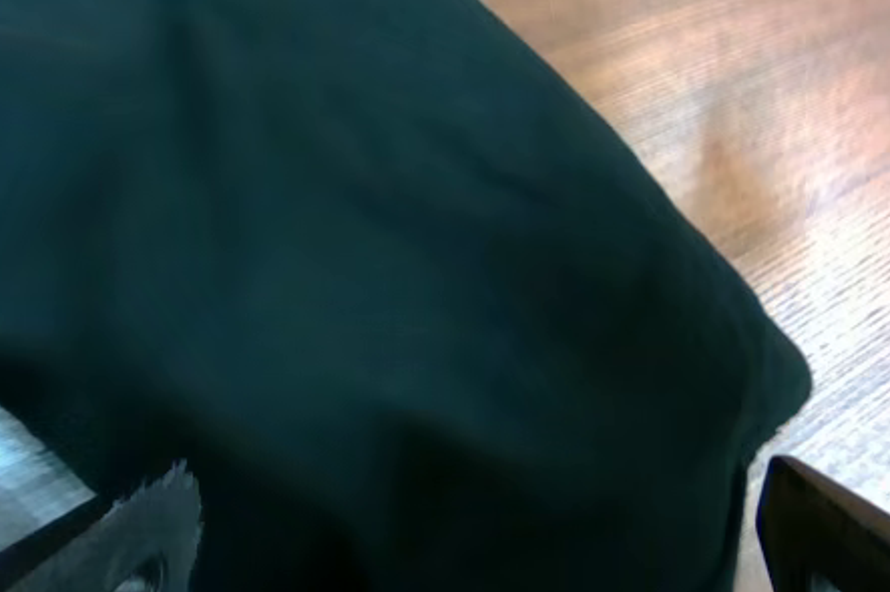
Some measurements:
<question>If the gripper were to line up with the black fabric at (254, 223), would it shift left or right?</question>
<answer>It's left for the black fabric at (254, 223).</answer>
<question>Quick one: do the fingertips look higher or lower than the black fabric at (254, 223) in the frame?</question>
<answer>The fingertips are lower in the frame.</answer>
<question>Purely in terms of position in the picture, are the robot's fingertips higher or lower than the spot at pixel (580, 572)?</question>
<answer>The robot's fingertips are higher in the picture.</answer>
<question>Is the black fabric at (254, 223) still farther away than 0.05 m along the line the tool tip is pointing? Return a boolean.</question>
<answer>True</answer>
